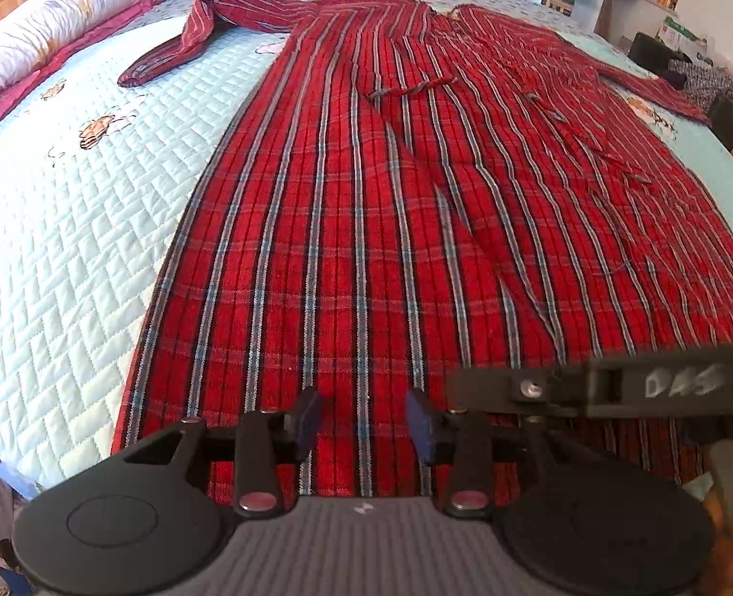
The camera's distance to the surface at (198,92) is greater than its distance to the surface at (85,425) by 187 mm.
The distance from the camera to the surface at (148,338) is 152 mm.
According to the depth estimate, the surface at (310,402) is 116 mm from the camera.
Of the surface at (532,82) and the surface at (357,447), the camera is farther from the surface at (532,82).
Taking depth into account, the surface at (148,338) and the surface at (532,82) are 453 mm apart.
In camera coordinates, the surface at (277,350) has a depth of 158 mm.
